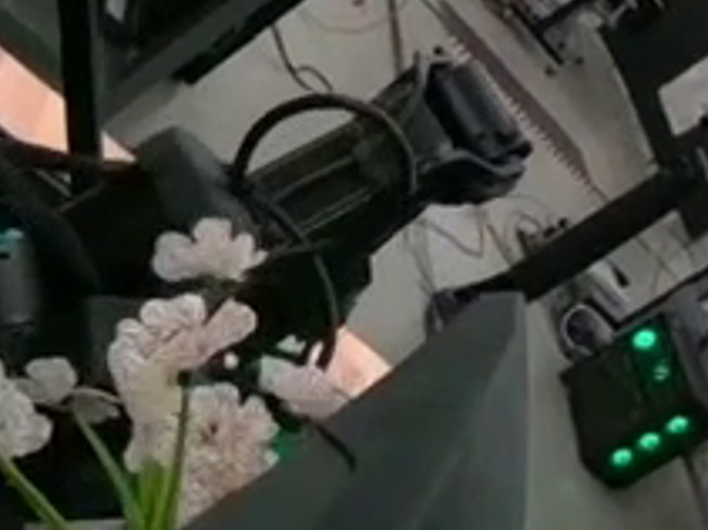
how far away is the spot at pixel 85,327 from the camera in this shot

442 millimeters

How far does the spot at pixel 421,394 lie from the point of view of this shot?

81 millimeters

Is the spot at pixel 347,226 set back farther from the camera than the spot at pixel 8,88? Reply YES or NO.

NO

